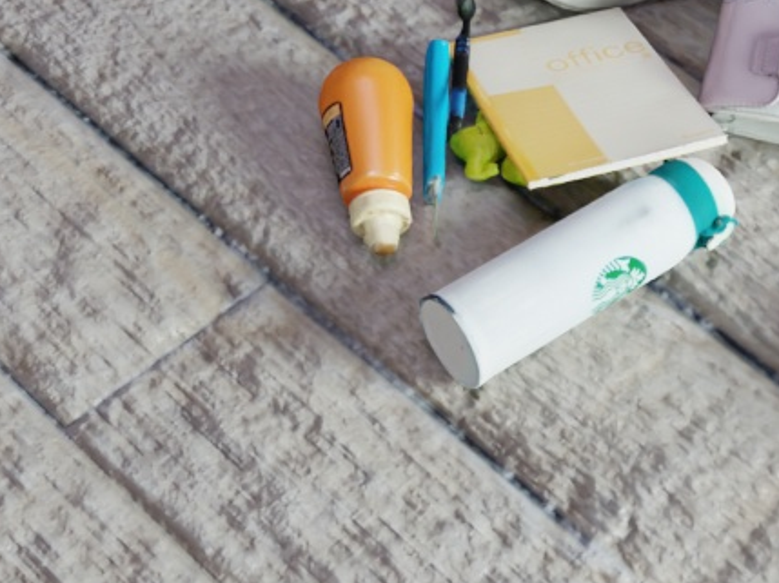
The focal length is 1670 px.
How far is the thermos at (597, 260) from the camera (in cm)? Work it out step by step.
Edge pixels: (433, 353), (724, 178)
Actual span across the line of sight ≈ 22.3 cm
Span in the image = √((724 - 433)² + (353 - 178)²) = 340 px
Distance = focal length × actual span / span in the image = 1670 × 22.3 / 340 = 109.5 cm
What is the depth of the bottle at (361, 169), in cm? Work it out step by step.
Edge pixels: (373, 57), (371, 253)
Actual span across the line of sight ≈ 13.5 cm
Span in the image = √((373 - 371)² + (253 - 57)²) = 196 px
Distance = focal length × actual span / span in the image = 1670 × 13.5 / 196 = 115.0 cm
